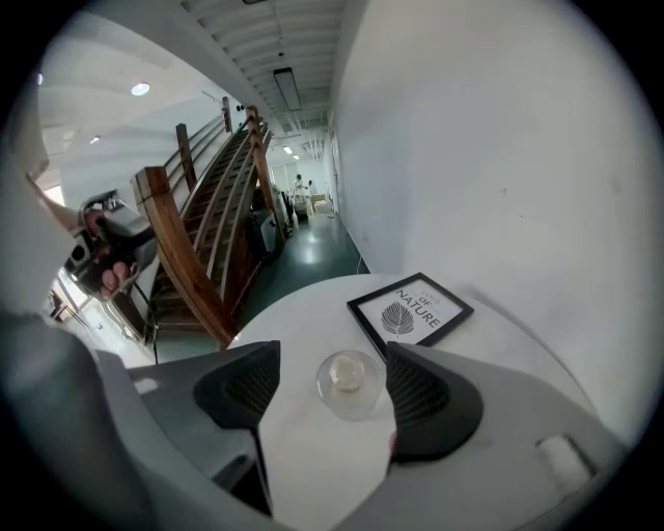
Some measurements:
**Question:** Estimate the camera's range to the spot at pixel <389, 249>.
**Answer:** I'd say 98.7 centimeters.

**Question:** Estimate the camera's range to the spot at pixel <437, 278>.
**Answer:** I'd say 52.9 centimeters.

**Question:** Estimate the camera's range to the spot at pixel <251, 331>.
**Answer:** I'd say 29.0 centimeters.

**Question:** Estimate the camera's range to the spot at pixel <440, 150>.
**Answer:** I'd say 37.0 centimeters.

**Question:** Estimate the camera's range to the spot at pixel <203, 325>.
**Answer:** I'd say 88.7 centimeters.

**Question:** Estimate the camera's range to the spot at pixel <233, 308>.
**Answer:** I'd say 132.0 centimeters.

